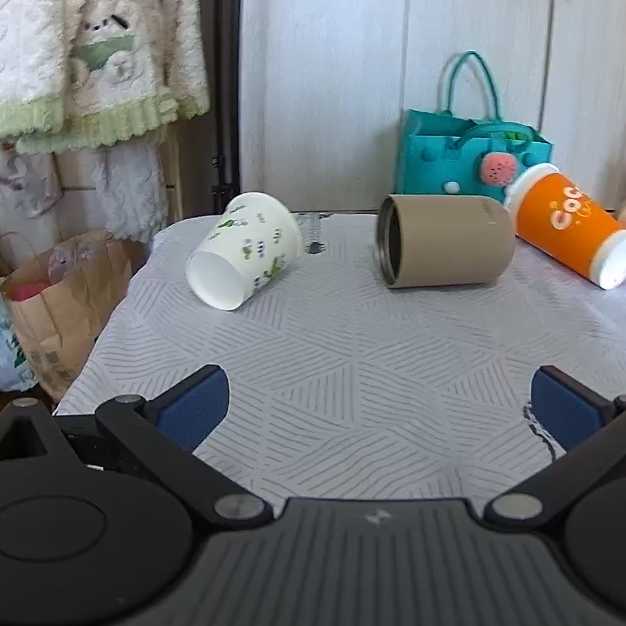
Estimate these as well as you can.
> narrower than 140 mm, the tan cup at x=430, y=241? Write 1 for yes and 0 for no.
1
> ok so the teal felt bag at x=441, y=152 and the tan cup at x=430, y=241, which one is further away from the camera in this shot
teal felt bag
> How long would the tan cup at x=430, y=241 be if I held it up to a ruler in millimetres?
116
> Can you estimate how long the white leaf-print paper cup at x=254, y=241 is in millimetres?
97
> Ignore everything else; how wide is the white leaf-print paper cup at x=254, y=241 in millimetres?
60
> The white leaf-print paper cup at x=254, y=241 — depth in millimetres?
336
